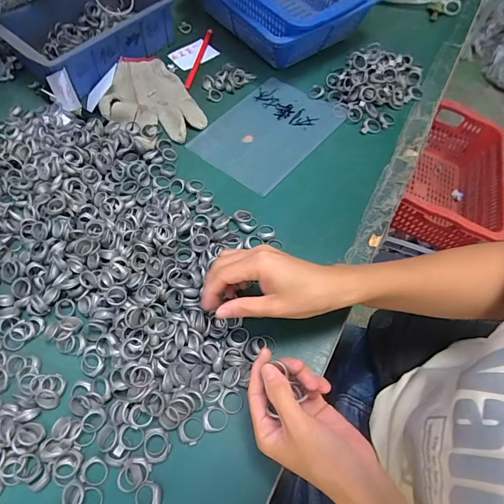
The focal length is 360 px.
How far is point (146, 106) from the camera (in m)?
0.533
